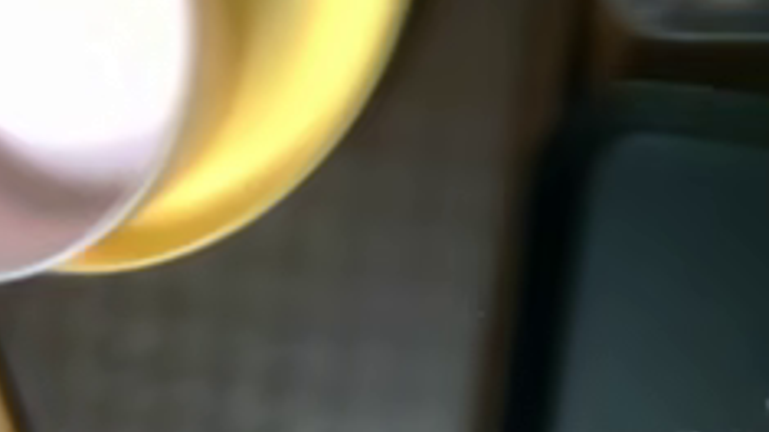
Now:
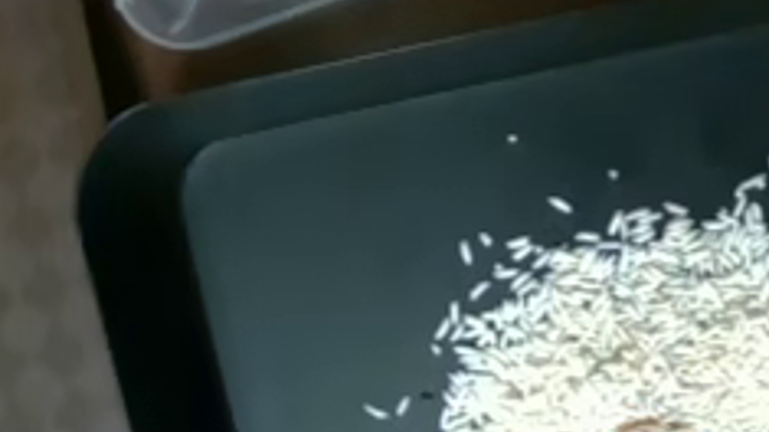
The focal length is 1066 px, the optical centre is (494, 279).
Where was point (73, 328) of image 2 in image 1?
[435, 258]
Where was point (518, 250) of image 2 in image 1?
out of view
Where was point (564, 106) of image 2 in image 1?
out of view
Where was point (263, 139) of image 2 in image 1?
[692, 145]
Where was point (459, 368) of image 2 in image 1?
out of view
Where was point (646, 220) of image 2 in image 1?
out of view
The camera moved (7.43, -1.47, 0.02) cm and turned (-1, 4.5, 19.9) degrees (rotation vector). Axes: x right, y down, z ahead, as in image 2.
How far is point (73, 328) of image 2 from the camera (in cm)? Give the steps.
In image 1: (435, 258)
Lens distortion: small
With the camera's turn undone = (435, 258) rotated by (1, -4.5, -19.9) degrees = (345, 276)
Disparity in x = 345 - 73 = 272 px
Pixels from centre = 345 - 494 = -149 px
Depth = (focal length × move right - pixels from centre × move ahead) / disparity = (1066 × 7.43 - (-149) × 0.02) / 272 = (7920.38 - (-2.98)) / 272 = 7923.36 / 272 = 29.1 cm
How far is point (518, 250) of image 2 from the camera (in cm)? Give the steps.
In image 1: out of view, so can't triangulate
Depth ≈ 27.4 cm
